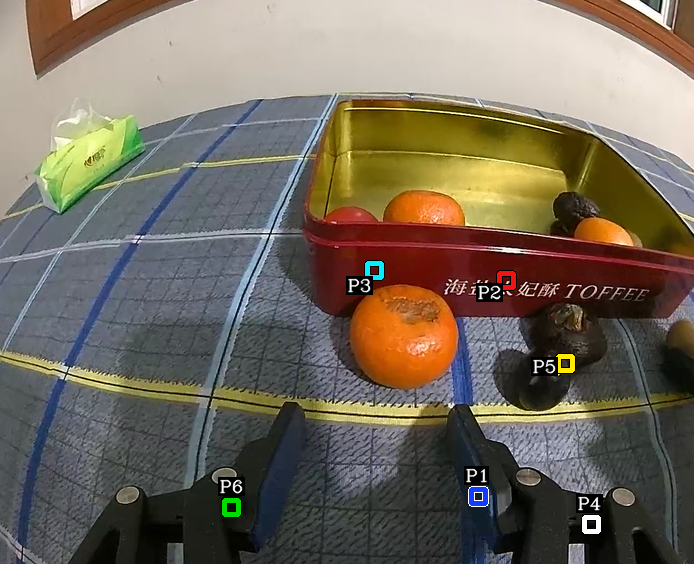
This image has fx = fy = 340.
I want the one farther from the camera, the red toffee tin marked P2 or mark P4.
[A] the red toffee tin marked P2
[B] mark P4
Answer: [A]
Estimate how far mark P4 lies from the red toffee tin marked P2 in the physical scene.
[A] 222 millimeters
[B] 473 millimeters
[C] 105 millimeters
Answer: [C]
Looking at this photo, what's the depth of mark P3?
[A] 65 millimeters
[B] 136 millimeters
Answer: [B]
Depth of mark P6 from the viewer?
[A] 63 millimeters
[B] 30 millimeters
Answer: [A]
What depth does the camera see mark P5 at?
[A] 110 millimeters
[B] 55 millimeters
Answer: [A]
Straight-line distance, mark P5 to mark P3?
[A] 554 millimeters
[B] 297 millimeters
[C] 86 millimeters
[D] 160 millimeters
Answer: [C]
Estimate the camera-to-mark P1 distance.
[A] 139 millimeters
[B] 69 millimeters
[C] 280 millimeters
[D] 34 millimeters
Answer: [B]
